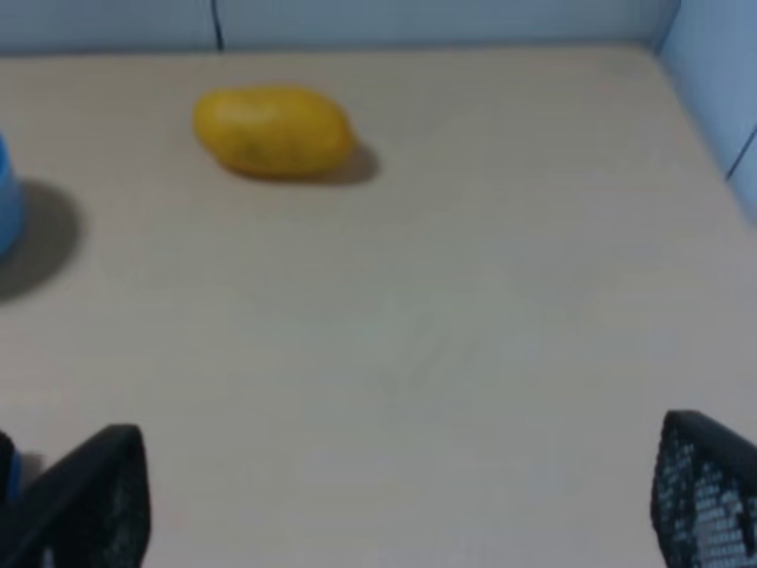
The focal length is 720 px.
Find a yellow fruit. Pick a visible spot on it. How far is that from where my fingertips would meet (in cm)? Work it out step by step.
Where the fingertips would meet: at (395, 464), depth ≈ 12.0 cm
Yellow fruit: at (275, 131), depth ≈ 50.8 cm
Ahead = object depth - fingertip depth = 50.8 - 12.0 = 38.8 cm
Right of the fingertips ≈ -7.7 cm
Down from the fingertips ≈ -13.8 cm
Total distance = √(ahead² + right² + down²) = √(38.8² + (-7.7)² + (-13.8)²) = 41.9 cm
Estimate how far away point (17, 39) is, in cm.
61.7
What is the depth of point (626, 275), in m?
0.509
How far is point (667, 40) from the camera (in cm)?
69.1
